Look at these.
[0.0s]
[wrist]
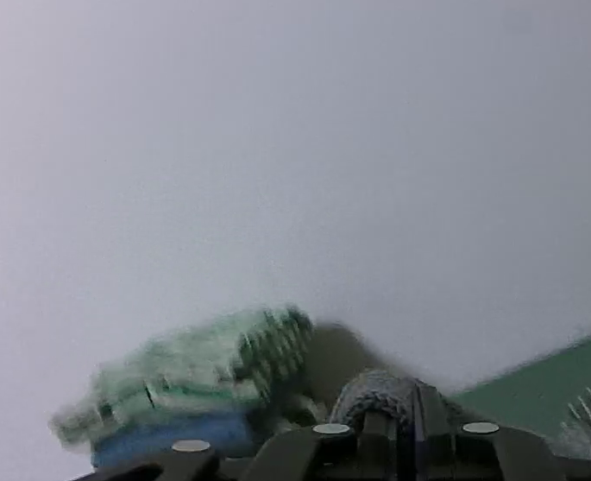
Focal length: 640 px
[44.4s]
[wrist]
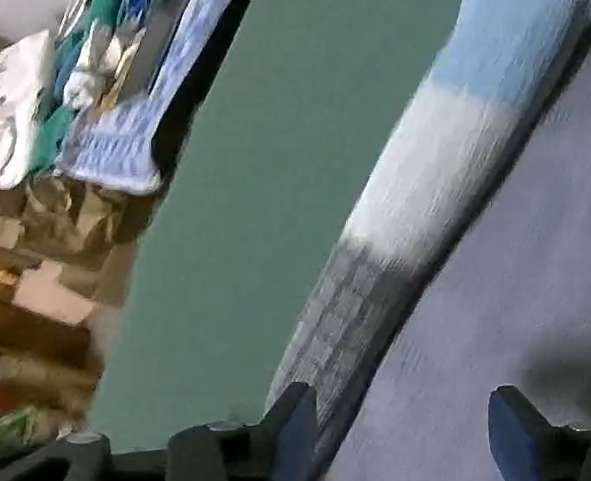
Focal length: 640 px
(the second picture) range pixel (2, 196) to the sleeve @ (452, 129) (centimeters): 122
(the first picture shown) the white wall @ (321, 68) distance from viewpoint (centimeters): 66
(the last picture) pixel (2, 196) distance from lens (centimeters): 124
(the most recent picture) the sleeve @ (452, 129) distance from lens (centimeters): 23
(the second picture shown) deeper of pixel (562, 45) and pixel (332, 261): pixel (332, 261)
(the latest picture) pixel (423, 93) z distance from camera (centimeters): 25
